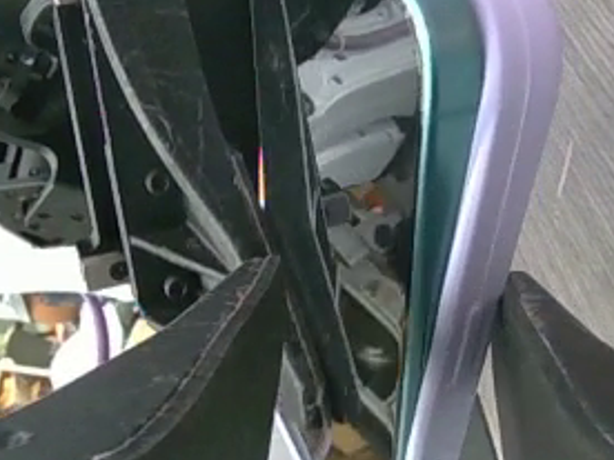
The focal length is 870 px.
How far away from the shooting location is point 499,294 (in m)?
0.129

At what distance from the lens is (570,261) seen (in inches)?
13.51

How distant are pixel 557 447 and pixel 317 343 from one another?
0.106 m

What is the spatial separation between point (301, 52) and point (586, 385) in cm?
14.6

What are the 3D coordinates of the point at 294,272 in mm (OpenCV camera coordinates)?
(-2, 9, 191)

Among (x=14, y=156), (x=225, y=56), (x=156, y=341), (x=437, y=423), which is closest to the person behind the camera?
(x=156, y=341)

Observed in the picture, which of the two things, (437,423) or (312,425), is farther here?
(312,425)

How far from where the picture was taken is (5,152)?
36.3 centimetres

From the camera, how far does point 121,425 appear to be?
0.263ft

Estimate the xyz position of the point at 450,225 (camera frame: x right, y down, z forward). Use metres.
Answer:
(0.020, -0.001, 0.120)

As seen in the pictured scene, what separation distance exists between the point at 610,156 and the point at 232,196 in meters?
0.195

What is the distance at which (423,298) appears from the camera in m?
0.131

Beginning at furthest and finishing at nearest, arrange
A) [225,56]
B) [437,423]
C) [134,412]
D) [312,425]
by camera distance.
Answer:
[225,56] > [312,425] > [437,423] > [134,412]

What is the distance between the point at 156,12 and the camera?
0.205 metres

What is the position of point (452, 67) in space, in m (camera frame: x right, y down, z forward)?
(0.018, -0.020, 0.107)

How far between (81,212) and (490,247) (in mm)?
255

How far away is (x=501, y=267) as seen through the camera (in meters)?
0.126

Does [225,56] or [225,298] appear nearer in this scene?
[225,298]

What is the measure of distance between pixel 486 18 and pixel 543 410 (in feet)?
0.154

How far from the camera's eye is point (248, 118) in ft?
0.693

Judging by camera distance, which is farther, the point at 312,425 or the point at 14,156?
the point at 14,156

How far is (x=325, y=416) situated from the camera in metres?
0.184

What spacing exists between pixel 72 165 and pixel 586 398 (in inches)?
10.93
